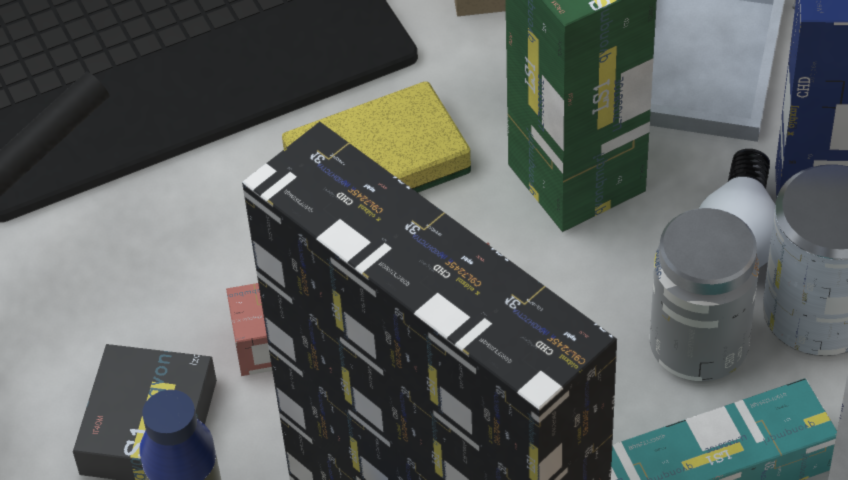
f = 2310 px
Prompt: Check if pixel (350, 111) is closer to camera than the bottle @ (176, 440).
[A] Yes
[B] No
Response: B

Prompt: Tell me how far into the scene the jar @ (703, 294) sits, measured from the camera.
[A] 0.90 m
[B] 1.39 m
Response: B

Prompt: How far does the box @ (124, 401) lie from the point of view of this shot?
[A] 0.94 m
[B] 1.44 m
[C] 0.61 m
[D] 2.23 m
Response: B

